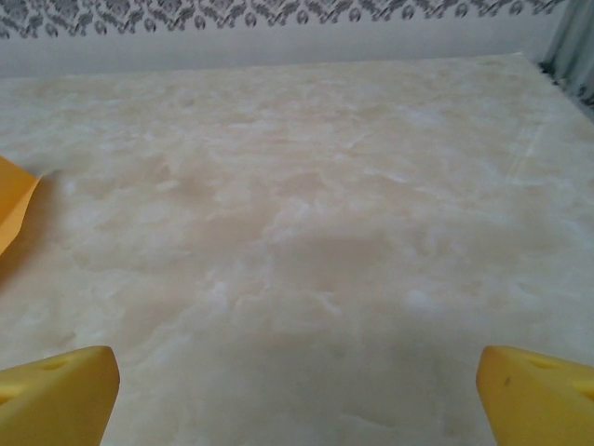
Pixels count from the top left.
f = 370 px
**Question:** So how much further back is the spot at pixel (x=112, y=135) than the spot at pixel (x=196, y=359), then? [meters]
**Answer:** 0.156 m.

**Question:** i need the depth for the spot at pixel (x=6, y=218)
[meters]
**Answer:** 0.251 m.

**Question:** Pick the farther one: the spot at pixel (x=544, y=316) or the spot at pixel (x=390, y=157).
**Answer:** The spot at pixel (x=390, y=157).

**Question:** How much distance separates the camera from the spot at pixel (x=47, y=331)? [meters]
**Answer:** 0.201 m.

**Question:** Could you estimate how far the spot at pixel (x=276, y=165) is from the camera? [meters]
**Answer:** 0.296 m.

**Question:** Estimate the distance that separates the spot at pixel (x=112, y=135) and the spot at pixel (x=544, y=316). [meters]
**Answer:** 0.364 m.

